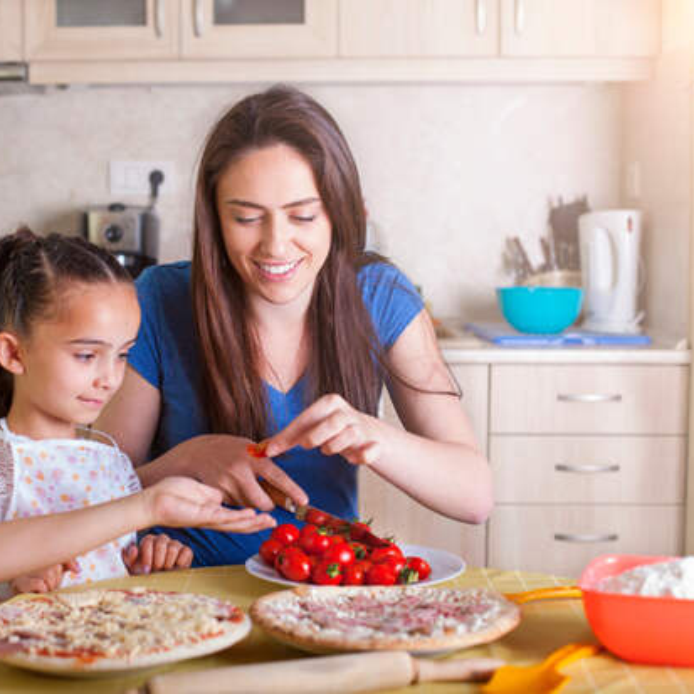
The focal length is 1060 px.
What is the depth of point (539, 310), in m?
2.895
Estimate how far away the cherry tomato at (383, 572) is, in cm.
110.3
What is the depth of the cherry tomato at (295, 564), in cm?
110.5
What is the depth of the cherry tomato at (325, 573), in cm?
109.6
